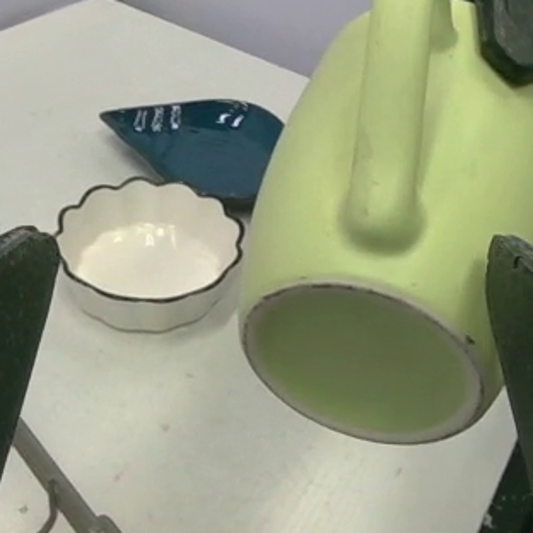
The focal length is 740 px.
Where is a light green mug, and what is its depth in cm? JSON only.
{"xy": [419, 161], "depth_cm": 16.3}
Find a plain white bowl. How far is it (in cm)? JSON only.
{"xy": [147, 238], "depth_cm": 60.1}
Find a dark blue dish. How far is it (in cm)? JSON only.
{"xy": [202, 140], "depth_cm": 71.2}
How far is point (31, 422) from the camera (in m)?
0.459
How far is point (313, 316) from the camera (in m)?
0.162
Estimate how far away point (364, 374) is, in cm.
17.0
